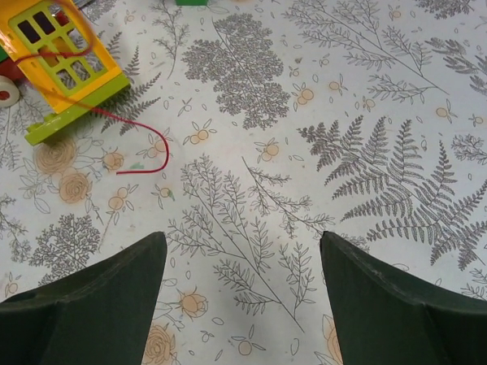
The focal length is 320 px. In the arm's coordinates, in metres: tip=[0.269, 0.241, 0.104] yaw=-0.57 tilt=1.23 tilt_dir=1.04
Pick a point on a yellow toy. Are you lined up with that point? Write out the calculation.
Yellow toy: at (26, 28)
Spot straight below the gripper: (257, 268)
Gap right in the image ≈ -0.189 m
Gap up in the image ≈ 0.191 m
Image right, in the arm's axes = (cos(yaw), sin(yaw)) = (cos(-0.57), sin(-0.57)) = (0.842, -0.540)
Image up, in the arm's axes = (-sin(yaw), cos(yaw)) = (0.540, 0.842)
Move = gap right × image right + gap up × image up = -0.189 × (0.842, -0.540) + 0.191 × (0.540, 0.842) = (-0.056, 0.263) m
Goal = tip + move = (0.269, 0.241) + (-0.056, 0.263) = (0.213, 0.504) m
Length of the move = √((-0.056)² + 0.263²) = 0.269 m
Lined up (within 0.02 m)? 0.269 ≥ 0.02, so no
